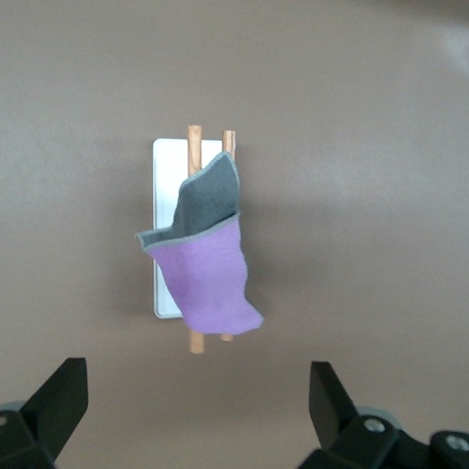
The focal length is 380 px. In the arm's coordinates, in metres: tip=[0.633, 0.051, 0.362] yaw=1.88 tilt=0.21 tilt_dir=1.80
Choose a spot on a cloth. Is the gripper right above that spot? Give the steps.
Cloth: at (197, 254)
Going straight down, the gripper lands at: (165, 271)
Gap right in the picture ≈ 0.032 m
Gap up in the picture ≈ 0.022 m
Picture right, in the arm's axes = (cos(yaw), sin(yaw)) = (cos(1.88), sin(1.88)) = (-0.304, 0.953)
Picture up, in the arm's axes = (-sin(yaw), cos(yaw)) = (-0.953, -0.304)
Move = gap right × picture right + gap up × picture up = 0.032 × (-0.304, 0.953) + 0.022 × (-0.953, -0.304) = (-0.031, 0.024) m
New position = tip + move = (0.633, 0.051) + (-0.031, 0.024) = (0.602, 0.075) m
Distance to move = √((-0.031)² + 0.024²) = 0.039 m
Lined up (within 0.02 m)? 0.039 ≥ 0.02, so no
